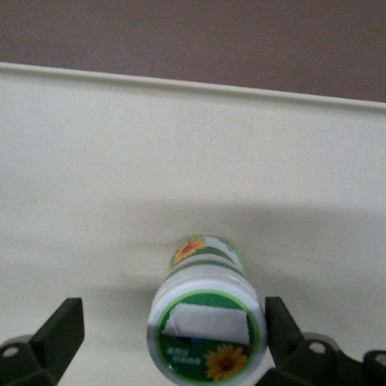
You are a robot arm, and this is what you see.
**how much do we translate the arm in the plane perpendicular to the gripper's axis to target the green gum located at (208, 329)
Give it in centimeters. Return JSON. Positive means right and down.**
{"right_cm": 1.5, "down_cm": 0.4}

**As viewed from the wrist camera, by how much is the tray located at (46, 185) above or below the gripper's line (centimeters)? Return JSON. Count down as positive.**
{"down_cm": -5.1}

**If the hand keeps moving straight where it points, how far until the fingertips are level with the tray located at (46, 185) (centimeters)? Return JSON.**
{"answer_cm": 6.3}

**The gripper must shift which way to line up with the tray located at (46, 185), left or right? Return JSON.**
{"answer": "left"}

